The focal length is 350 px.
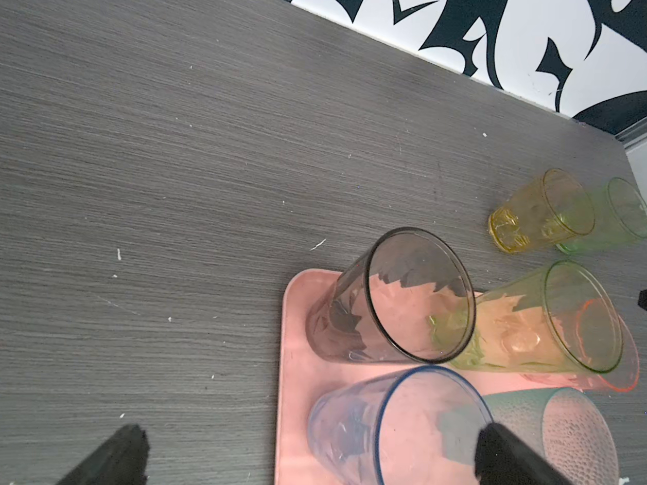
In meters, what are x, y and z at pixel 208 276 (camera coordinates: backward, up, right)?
(-0.310, -0.029, -0.106)

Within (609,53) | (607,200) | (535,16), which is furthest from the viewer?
(609,53)

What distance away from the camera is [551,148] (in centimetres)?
62.6

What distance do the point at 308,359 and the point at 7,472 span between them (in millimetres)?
223

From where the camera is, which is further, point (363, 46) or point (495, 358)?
point (363, 46)

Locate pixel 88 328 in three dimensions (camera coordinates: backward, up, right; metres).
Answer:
(-0.259, -0.063, -0.183)

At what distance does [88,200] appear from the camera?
0.291 metres

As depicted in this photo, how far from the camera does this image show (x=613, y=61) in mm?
628

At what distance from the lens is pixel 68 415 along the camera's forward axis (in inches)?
9.31

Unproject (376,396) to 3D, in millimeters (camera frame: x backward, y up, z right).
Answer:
(-197, -82, 30)

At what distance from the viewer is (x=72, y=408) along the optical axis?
0.239 metres

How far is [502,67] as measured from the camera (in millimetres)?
629

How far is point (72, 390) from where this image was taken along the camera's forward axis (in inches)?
9.54

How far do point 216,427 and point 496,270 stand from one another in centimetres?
38.3

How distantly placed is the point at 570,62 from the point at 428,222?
1.445ft

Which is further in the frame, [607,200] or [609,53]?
[609,53]

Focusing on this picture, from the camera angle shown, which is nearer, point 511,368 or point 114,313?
point 114,313

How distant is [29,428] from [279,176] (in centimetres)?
28.7

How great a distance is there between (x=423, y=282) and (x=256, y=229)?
0.555 feet

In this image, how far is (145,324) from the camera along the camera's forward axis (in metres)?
0.276

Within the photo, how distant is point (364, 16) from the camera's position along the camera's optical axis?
0.542 meters

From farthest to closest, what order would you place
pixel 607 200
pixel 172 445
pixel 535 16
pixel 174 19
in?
pixel 535 16
pixel 607 200
pixel 174 19
pixel 172 445

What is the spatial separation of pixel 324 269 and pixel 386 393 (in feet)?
0.602
